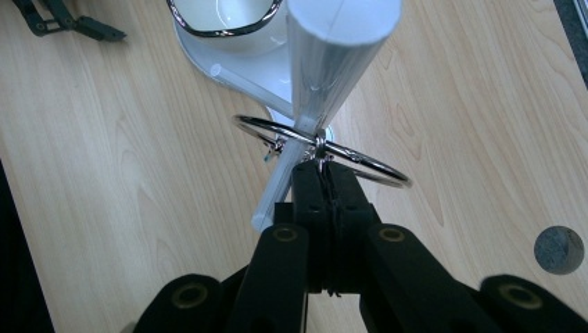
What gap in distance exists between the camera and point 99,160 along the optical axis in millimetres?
307

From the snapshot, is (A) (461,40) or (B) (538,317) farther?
(A) (461,40)

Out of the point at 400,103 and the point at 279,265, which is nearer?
the point at 279,265

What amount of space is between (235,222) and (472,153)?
0.252 meters

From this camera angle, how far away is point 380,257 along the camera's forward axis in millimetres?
64

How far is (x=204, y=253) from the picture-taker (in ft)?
1.003

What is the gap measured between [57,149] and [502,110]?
18.07 inches

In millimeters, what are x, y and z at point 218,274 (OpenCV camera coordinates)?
(-76, 110, 305)

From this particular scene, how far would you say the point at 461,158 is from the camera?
307 millimetres

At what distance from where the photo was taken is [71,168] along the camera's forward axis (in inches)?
12.09

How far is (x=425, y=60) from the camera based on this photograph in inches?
12.13

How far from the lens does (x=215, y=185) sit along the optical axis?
1.008 feet

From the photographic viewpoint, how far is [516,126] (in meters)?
0.307

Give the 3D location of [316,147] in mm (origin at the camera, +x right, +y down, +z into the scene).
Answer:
(10, -8, 126)

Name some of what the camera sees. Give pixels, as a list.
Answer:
- key ring [361, 161]
- white post [333, 63]

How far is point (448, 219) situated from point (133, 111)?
0.341 metres

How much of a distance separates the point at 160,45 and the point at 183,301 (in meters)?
0.322
